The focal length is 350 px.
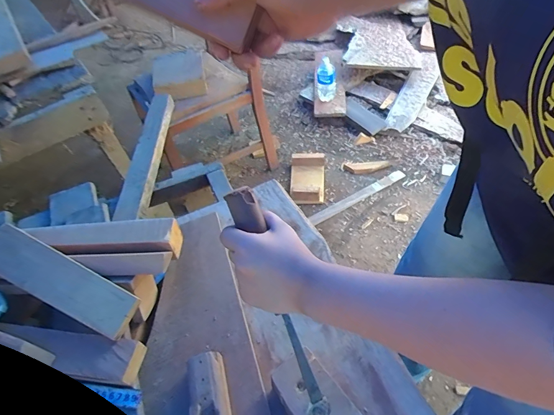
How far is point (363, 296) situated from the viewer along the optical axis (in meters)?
0.311

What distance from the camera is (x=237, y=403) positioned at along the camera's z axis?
0.444 m

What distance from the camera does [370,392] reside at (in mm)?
448

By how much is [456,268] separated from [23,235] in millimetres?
626

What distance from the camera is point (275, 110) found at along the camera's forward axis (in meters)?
2.065

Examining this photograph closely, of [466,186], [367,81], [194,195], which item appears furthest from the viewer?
[367,81]

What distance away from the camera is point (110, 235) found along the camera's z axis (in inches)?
20.95

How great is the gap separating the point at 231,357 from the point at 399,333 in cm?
27.7

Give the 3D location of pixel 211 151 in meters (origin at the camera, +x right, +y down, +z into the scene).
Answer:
(-0.346, -0.294, 1.873)

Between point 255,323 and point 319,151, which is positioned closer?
point 255,323

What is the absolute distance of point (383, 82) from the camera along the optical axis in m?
2.048

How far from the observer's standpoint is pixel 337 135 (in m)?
1.844

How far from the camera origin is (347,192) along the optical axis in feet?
5.157

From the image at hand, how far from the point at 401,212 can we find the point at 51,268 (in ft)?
4.156

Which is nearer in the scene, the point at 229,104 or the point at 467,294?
the point at 467,294

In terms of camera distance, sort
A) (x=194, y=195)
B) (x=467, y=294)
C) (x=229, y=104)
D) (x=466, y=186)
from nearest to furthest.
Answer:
1. (x=467, y=294)
2. (x=466, y=186)
3. (x=194, y=195)
4. (x=229, y=104)

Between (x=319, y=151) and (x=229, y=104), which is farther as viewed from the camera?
(x=319, y=151)

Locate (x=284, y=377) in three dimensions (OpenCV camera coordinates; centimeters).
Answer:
(0.9, 20.8, 43.3)

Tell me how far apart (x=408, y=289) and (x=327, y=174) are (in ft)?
4.576

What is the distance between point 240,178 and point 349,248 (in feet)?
2.113

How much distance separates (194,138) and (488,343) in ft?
6.008

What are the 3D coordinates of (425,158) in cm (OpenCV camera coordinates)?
(70.6, -23.5, 166.3)

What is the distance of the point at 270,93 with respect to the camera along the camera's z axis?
7.058 ft
